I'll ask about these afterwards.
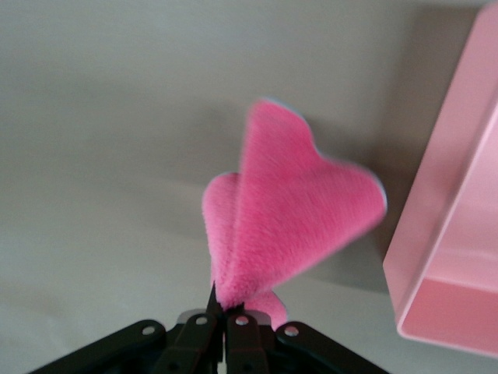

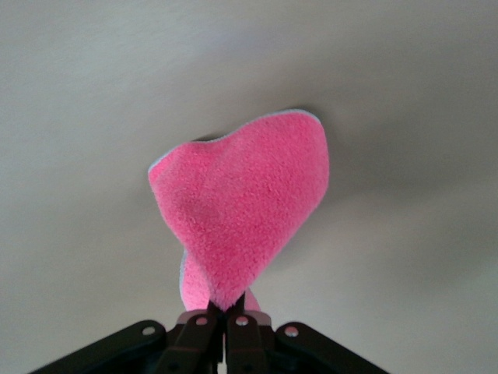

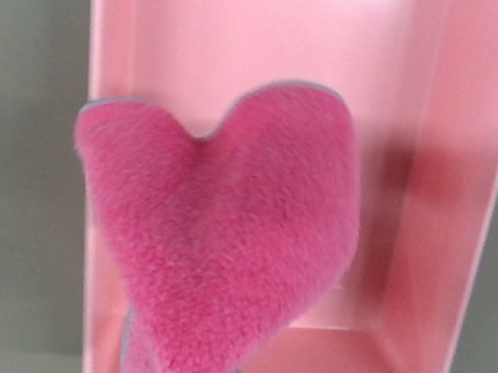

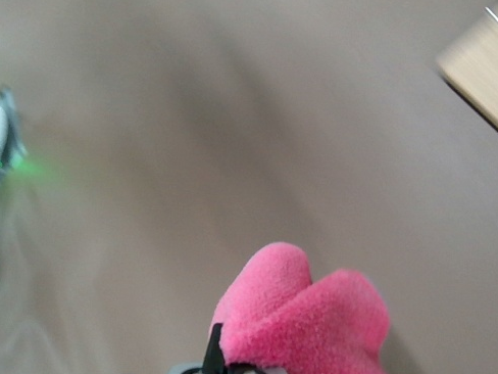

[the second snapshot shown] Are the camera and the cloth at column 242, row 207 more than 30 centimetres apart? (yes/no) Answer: no
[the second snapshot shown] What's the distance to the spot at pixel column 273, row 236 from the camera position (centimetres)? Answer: about 15.9 centimetres
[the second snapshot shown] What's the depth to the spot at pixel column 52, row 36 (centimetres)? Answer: about 22.8 centimetres
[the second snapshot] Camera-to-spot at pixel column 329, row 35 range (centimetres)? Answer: about 23.0 centimetres
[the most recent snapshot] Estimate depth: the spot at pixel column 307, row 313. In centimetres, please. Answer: about 13.8 centimetres
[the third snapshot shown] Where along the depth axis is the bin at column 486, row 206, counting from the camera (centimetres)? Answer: about 34.0 centimetres
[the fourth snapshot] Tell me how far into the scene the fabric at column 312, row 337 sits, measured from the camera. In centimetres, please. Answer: about 13.4 centimetres
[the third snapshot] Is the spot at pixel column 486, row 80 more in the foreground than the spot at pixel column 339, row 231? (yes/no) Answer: no
